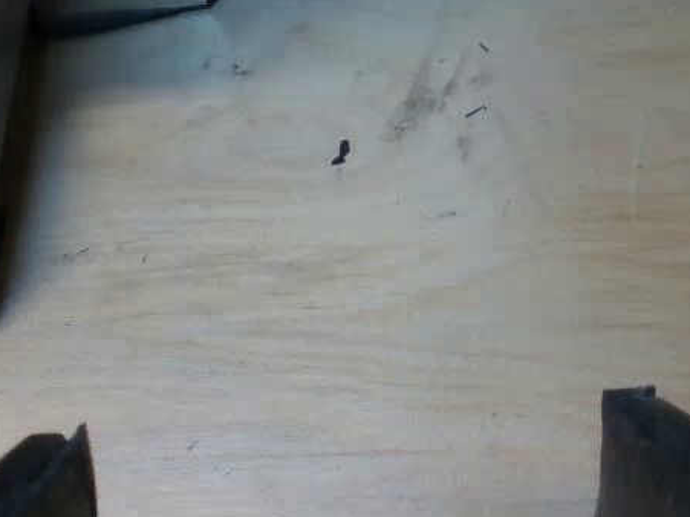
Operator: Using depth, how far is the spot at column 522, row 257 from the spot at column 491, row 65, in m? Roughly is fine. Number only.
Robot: 0.10
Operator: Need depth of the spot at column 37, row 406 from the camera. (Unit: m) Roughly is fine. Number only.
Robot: 0.32
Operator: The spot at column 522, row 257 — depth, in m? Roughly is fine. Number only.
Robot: 0.33
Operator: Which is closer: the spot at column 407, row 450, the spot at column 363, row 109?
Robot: spot at column 407, row 450
